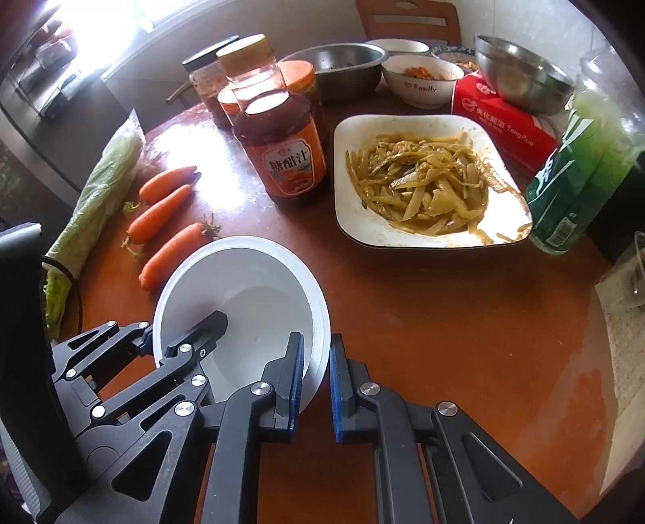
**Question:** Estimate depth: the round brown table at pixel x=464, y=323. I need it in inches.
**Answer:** 6.2 in.

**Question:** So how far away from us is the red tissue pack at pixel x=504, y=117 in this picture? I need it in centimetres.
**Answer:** 15.4 cm.

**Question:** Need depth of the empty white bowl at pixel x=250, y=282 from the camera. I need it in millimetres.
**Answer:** 163 mm.

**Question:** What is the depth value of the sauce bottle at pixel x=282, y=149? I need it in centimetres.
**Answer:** 16.1 cm.

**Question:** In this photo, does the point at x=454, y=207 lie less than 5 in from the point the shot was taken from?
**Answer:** No.

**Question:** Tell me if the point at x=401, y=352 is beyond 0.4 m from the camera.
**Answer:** No.

